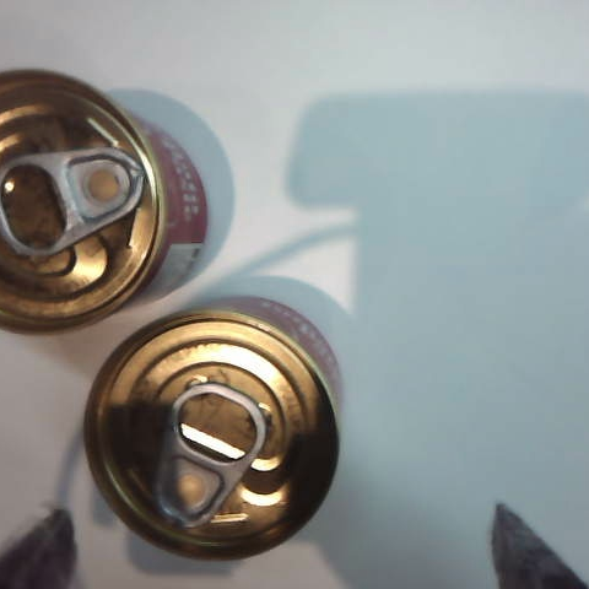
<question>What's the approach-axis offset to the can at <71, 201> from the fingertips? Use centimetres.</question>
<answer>4.5</answer>
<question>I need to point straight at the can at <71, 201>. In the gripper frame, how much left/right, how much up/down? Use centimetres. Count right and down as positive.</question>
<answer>-4.7, -3.7</answer>
